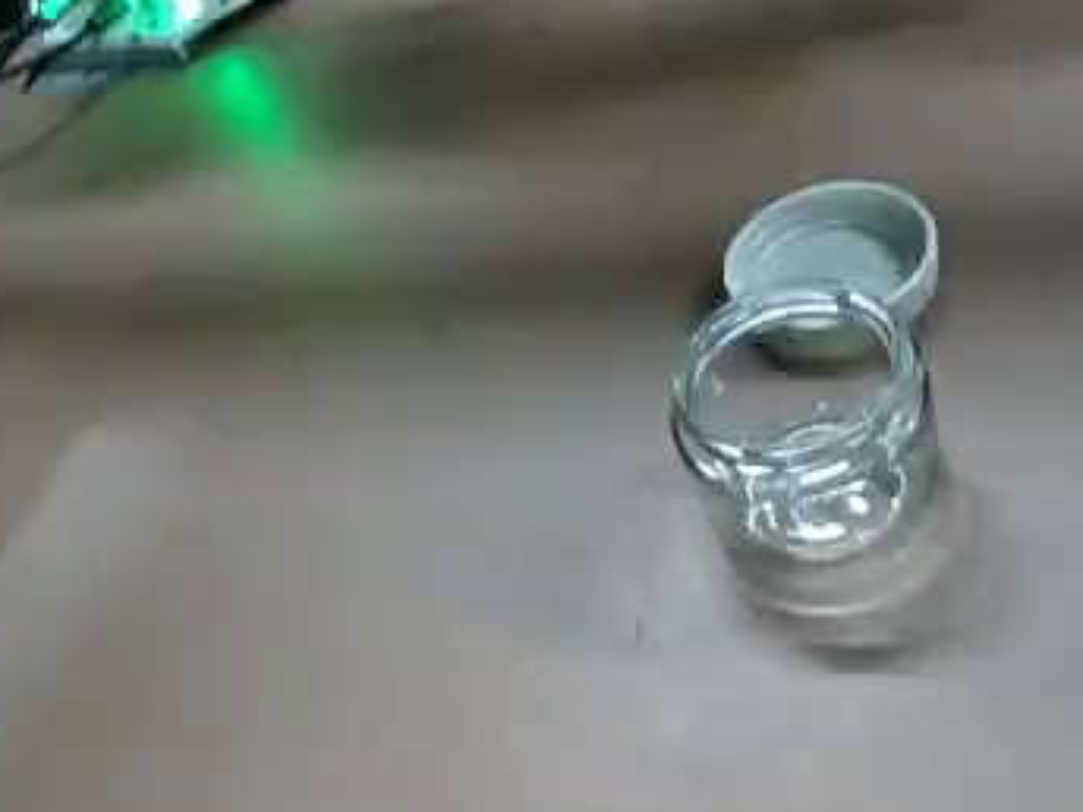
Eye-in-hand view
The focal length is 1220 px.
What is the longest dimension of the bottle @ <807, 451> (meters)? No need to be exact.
0.13 m.

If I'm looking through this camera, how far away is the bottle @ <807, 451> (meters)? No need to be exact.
0.39 m.

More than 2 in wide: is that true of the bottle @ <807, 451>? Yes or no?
Yes.

